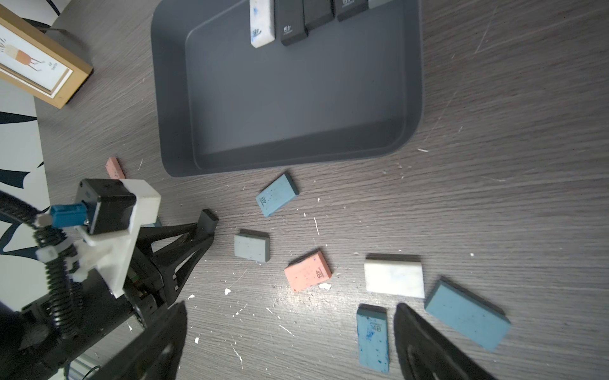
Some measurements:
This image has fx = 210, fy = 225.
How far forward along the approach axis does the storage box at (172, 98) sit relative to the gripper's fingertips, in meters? 0.225
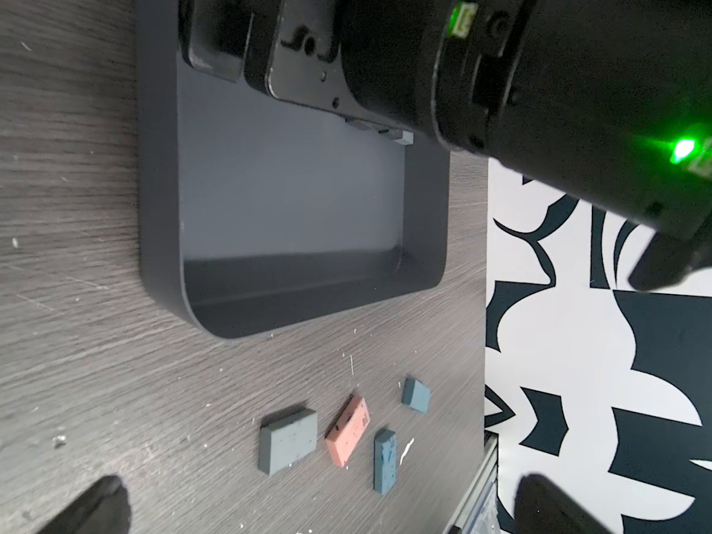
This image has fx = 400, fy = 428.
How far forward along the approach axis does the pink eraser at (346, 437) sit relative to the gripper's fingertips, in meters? 0.158
